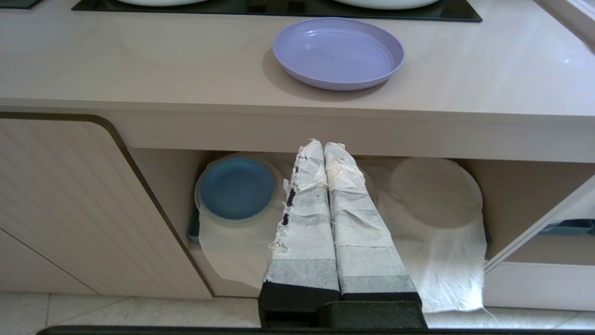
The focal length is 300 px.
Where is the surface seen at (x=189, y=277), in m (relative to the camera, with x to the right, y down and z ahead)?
(-0.316, 0.311, 0.880)

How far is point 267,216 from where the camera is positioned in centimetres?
78.5

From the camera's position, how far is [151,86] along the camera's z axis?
0.43 metres

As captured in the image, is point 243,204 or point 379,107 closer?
point 379,107

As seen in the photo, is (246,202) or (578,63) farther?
(246,202)

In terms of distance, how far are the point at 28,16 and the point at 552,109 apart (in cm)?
89.8

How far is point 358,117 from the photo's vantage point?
0.42 m

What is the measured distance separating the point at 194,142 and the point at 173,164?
235mm

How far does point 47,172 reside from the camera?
0.53m

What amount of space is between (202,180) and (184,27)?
40.1cm

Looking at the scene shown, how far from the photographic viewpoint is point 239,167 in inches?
33.88

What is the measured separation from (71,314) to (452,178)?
1.35 meters

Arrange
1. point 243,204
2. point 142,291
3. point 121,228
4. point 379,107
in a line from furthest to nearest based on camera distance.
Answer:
point 142,291
point 243,204
point 121,228
point 379,107

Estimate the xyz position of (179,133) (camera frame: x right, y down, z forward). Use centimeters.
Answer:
(-17.8, -5.6, 45.4)

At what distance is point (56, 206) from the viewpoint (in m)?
0.62

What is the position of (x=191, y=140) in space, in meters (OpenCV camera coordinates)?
(-0.162, -0.046, 0.461)

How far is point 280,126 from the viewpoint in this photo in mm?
434

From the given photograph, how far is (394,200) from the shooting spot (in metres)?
0.81

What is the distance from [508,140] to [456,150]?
0.240 ft

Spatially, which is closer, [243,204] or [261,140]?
[261,140]

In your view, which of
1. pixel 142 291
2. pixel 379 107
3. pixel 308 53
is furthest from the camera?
pixel 142 291

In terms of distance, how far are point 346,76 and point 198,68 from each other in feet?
0.74

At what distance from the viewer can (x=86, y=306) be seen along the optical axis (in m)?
1.08
